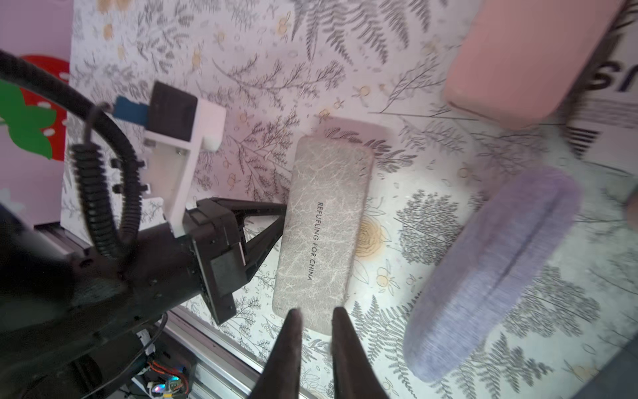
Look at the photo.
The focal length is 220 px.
Prompt: From the tips of the fingers, how far forward along the approach axis is the purple case at (493, 269)?
Response: Around 5.8 centimeters.

Prompt: The purple case at (493, 269) sideways from the fingers: how far?
Response: Right 12.4 centimeters.

